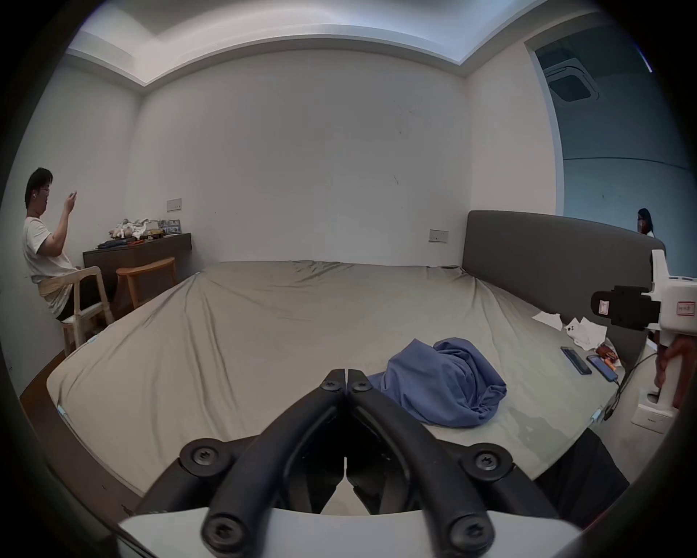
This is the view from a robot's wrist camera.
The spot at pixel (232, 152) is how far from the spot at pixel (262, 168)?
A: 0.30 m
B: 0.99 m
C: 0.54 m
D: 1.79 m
A
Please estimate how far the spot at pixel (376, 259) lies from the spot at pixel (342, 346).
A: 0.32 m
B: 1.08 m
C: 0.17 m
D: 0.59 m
B
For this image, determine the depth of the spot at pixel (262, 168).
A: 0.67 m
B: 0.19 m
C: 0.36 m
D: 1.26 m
D
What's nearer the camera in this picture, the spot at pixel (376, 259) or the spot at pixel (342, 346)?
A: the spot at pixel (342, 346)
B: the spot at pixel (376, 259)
A
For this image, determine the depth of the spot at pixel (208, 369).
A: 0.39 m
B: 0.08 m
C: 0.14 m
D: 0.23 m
A
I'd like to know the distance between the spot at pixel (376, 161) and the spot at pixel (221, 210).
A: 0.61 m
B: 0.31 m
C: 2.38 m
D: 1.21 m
D
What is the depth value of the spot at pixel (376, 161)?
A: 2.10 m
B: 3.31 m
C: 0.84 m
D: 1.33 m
D
